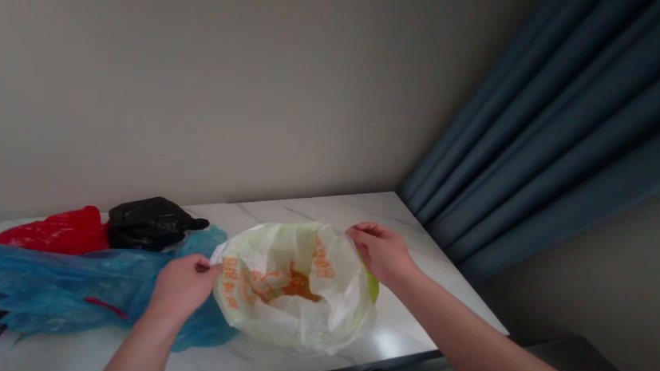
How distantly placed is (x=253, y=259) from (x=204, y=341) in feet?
0.734

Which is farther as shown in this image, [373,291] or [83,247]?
[83,247]

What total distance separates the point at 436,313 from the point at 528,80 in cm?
54.9

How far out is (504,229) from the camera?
617 millimetres

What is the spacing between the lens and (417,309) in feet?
0.987

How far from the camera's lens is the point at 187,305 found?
0.255 meters

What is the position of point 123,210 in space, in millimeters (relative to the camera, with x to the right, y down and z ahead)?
(-481, 73, 527)

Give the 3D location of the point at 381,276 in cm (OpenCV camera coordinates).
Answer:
(7.3, 16.8, 34.1)

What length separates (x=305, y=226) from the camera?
458mm

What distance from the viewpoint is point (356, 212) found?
0.849m

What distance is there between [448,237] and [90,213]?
3.156 feet

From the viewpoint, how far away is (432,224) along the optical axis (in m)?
0.796

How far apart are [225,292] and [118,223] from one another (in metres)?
0.384

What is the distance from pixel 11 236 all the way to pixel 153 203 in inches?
10.96

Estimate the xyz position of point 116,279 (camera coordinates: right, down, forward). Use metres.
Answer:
(-0.405, 0.230, 0.400)

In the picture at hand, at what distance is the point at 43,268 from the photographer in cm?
34.8

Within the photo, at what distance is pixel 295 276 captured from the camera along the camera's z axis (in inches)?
20.79

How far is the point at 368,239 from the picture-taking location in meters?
0.367

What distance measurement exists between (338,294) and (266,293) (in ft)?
0.602
